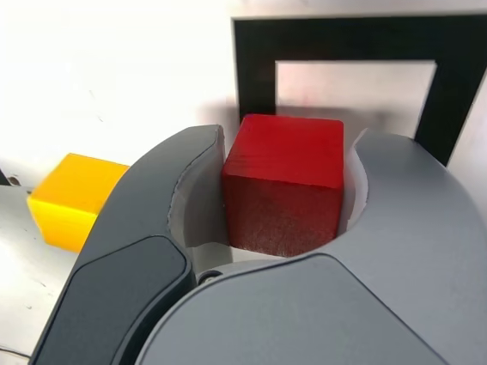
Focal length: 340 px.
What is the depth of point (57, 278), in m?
0.314
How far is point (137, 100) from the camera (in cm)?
16.8
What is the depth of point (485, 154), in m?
0.147
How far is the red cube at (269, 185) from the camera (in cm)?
10.8
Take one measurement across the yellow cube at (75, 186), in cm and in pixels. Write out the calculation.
Actual size ≈ 5.5 cm
Opposite edges: (44, 240), (93, 157)
Size in the image = √((93 - 44)² + (240 - 157)²) = 96 px
